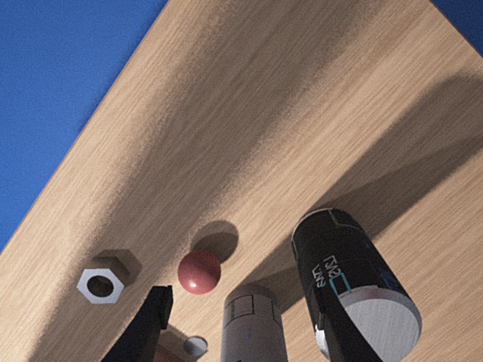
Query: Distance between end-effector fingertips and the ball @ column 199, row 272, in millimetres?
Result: 150 mm
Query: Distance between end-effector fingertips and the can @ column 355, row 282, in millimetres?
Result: 92 mm
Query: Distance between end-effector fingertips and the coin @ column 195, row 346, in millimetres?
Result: 256 mm
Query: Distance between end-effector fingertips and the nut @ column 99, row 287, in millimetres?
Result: 234 mm
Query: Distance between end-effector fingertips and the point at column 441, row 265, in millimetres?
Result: 271 mm
